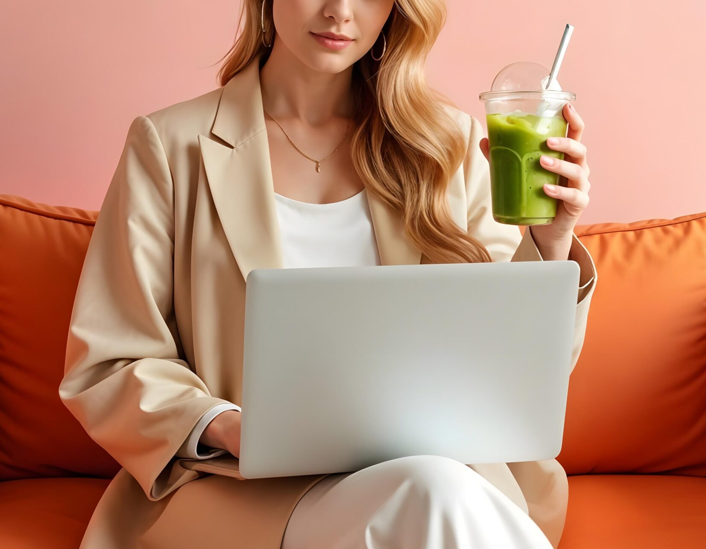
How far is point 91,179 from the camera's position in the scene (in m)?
2.13

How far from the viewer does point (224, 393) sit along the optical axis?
1558 mm

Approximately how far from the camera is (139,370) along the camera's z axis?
1.44 metres

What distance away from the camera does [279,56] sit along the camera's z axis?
67.9 inches

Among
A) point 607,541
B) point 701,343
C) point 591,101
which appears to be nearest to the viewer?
point 607,541

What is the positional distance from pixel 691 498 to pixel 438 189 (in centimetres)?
70

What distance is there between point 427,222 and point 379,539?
641mm

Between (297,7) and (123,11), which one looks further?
(123,11)

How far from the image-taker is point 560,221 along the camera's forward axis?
4.76 feet

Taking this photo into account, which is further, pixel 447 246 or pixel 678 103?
pixel 678 103

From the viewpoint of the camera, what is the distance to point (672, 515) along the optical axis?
64.7 inches

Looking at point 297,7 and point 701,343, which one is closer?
point 297,7

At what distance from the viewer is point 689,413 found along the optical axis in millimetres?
1841

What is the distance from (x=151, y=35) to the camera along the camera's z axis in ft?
6.83

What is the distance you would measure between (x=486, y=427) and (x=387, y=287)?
25cm

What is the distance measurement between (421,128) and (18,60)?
3.02 feet

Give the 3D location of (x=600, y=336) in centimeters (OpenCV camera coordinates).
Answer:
(46, 12, 183)

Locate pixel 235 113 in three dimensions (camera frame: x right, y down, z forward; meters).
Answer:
(-0.20, -0.28, 1.66)

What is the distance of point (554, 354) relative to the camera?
1.17 metres

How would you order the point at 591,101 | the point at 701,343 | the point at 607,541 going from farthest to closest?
the point at 591,101 > the point at 701,343 > the point at 607,541

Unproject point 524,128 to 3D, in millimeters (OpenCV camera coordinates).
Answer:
(229, -194, 1282)

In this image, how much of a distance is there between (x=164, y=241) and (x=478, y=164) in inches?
23.6

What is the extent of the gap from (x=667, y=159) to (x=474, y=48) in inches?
20.2
